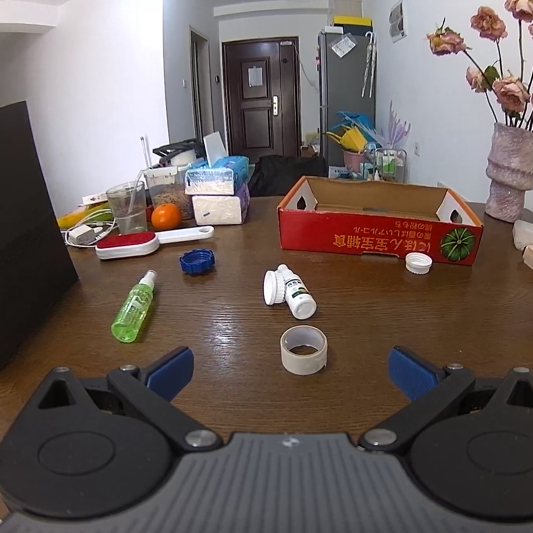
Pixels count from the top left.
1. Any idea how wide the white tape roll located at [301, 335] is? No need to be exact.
Approximately 4 cm.
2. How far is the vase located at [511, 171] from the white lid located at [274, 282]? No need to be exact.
Approximately 63 cm.
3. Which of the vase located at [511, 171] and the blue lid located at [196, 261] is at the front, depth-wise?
The blue lid.
